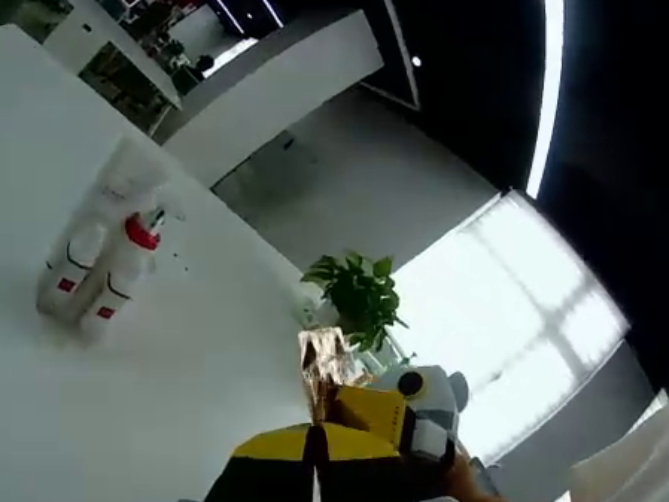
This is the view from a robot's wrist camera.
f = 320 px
the depth at the surface at (458, 404)? Answer in a sentence. The depth is 0.8 ft.
Which would the camera see as farther away: the surface at (562, 228) or the surface at (535, 428)? Tell me briefly. Looks like the surface at (562, 228).
how far away is the surface at (116, 96) from the camera in this shot
Tell me briefly. Close to 7.5 ft.
what's the real distance the surface at (562, 228) to the surface at (458, 404)
Tell me briefly. Just about 9.2 ft.
